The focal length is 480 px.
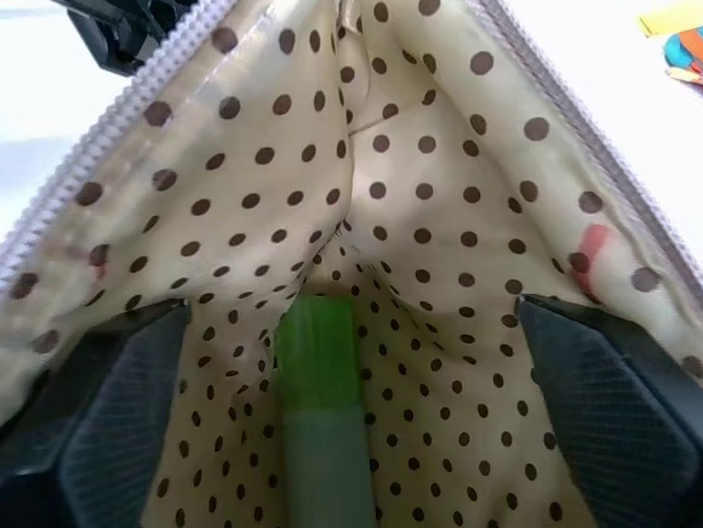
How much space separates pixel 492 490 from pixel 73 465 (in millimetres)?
98

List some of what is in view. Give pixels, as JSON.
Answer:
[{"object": "bright green marker", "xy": [321, 455]}]

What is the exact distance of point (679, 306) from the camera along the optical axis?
0.232 feet

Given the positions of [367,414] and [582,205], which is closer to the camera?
[582,205]

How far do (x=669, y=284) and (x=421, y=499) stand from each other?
0.094 m

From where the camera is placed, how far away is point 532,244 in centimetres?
9.2

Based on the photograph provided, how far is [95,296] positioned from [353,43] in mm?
68

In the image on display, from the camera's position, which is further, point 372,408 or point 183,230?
point 372,408

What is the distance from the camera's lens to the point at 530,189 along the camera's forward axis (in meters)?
0.081

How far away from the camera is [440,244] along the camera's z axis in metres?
0.112

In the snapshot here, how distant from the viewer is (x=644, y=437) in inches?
2.48

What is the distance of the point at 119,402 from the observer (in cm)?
6.4

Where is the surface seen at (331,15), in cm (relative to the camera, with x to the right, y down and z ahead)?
(-0.3, -4.2, 8.1)

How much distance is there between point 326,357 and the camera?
0.134 meters

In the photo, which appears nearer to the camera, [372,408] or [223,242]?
[223,242]

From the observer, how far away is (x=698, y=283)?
68 millimetres

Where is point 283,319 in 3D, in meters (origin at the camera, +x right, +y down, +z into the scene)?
(-0.020, 0.016, 0.137)

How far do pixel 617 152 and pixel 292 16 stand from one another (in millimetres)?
51
